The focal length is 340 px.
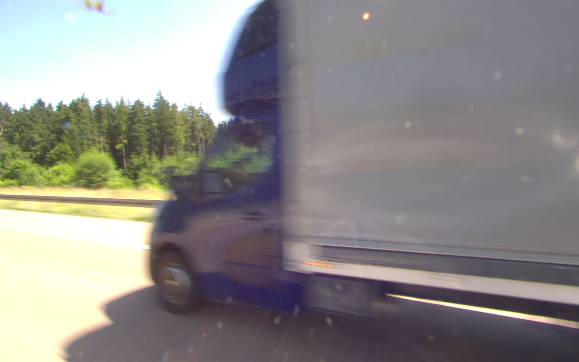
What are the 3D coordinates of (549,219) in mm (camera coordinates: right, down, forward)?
(1453, 206, 1964)

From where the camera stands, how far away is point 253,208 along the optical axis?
3049mm

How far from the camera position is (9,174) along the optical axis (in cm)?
6394

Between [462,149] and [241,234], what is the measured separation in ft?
6.59

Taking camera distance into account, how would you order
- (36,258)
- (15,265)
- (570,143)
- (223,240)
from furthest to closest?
(36,258) → (15,265) → (223,240) → (570,143)

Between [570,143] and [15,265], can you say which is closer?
[570,143]

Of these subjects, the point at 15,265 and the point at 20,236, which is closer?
the point at 15,265

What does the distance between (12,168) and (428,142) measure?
267 feet

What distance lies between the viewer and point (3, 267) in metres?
5.86

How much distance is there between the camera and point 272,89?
3.17 metres

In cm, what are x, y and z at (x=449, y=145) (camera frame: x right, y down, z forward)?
(100, -21, 217)

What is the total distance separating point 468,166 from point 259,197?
164 cm

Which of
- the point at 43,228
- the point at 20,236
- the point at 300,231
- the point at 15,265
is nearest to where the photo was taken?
the point at 300,231

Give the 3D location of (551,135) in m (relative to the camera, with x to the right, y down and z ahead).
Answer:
(1.44, -0.24, 1.92)

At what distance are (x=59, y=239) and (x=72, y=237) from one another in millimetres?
376

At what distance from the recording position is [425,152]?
7.36ft

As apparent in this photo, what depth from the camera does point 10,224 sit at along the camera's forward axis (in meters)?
11.4

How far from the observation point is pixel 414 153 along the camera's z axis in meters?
2.28

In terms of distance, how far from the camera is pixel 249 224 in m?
3.23

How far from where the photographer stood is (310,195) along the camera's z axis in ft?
9.81

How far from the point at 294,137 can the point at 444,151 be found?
50.4 inches

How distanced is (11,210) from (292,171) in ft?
63.3

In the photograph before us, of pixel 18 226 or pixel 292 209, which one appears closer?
pixel 292 209
